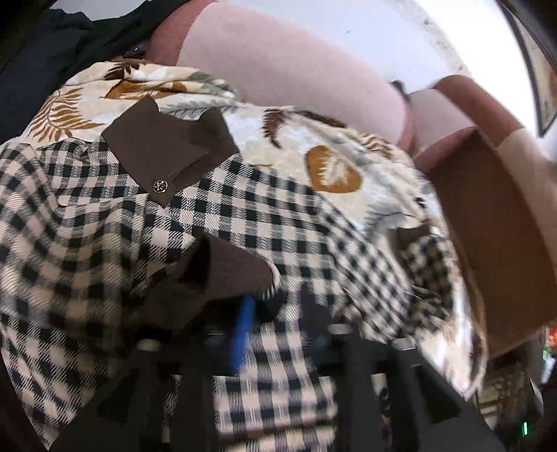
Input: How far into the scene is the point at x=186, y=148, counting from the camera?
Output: It's about 21.5cm away.
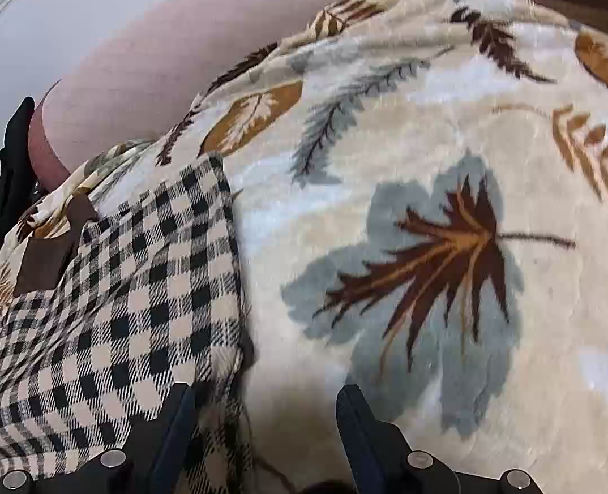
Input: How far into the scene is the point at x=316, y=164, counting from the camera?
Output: It's about 25.9cm away.
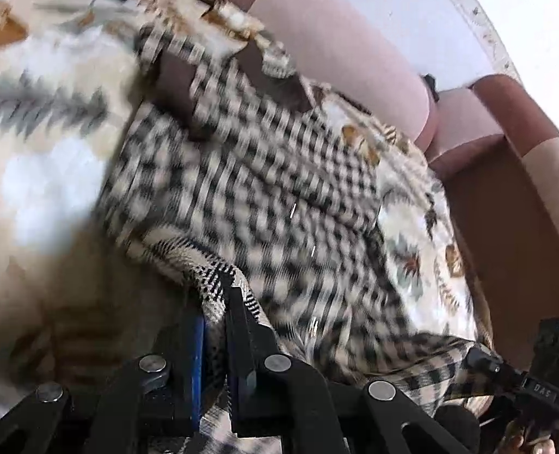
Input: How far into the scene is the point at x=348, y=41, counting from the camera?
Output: It's about 74.8cm away.
